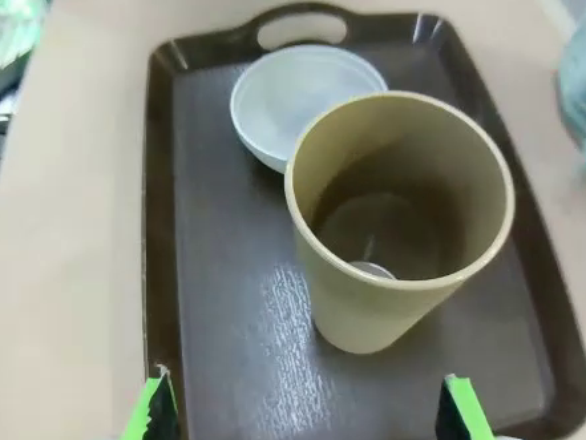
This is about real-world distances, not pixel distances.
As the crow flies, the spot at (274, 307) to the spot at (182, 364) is 0.073 meters.
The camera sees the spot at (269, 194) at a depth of 0.362 meters.
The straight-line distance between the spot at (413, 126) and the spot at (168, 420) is 0.160 meters.
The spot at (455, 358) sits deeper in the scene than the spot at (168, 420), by 0.177 meters.
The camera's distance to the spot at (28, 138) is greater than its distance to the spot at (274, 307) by 0.093 meters.
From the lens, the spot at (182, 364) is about 0.304 meters away.
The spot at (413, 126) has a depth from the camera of 0.211 meters.
